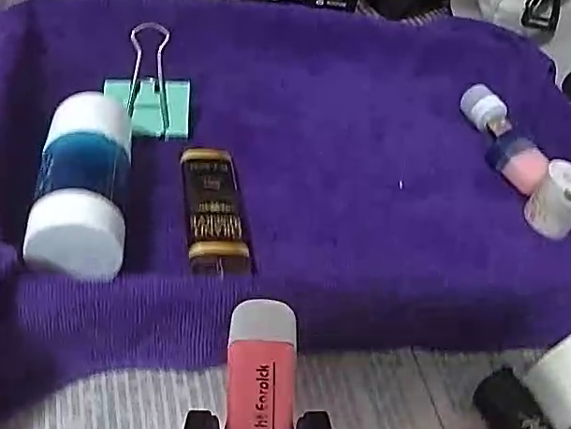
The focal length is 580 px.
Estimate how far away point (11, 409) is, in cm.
17.3
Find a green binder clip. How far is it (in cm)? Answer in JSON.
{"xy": [150, 96], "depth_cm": 26.0}
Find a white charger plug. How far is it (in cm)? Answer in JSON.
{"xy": [569, 387], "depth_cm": 19.2}
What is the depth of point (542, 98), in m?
0.331
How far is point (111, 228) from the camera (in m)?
0.190
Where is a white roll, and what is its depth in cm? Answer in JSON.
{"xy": [560, 195], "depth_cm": 25.7}
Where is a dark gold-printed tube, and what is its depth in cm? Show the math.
Location: (218, 214)
Opposite edges: (185, 213), (241, 209)
Apparent span = sqrt((241 - 185)^2 + (213 - 209)^2) = 56 px
Physical span: about 2.3 cm
Depth = focal length * physical span / apparent span = 580 * 2.3 / 56 = 23.8 cm
